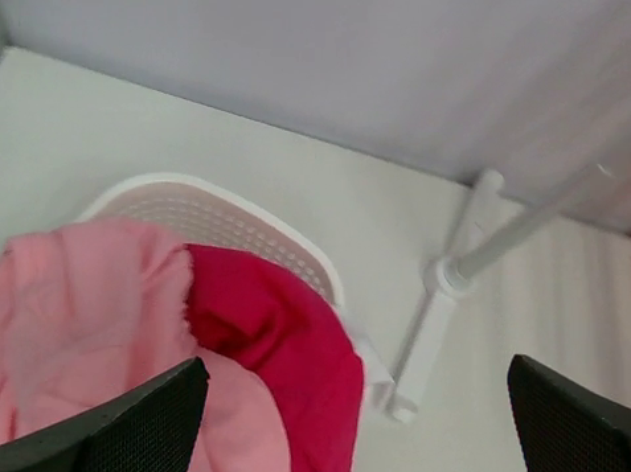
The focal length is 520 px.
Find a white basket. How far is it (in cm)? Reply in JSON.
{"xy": [205, 214], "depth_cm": 49.9}
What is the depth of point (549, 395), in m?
0.118
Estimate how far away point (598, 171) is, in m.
0.406
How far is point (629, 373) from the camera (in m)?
0.658
